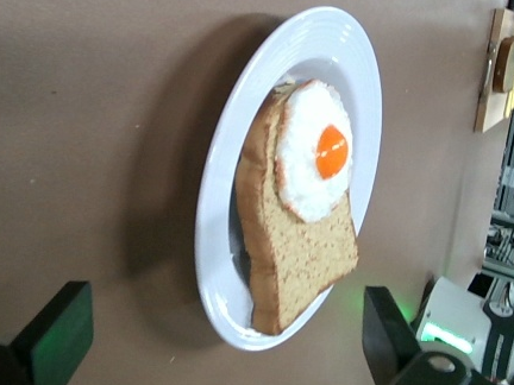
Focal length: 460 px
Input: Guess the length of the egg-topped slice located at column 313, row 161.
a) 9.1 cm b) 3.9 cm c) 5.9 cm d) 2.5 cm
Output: a) 9.1 cm
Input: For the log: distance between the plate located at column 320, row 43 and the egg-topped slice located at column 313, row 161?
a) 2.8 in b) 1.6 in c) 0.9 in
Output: a) 2.8 in
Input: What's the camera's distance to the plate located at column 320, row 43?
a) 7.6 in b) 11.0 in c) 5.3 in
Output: b) 11.0 in
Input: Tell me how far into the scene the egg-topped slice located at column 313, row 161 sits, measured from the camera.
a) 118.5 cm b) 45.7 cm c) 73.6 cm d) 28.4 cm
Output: d) 28.4 cm
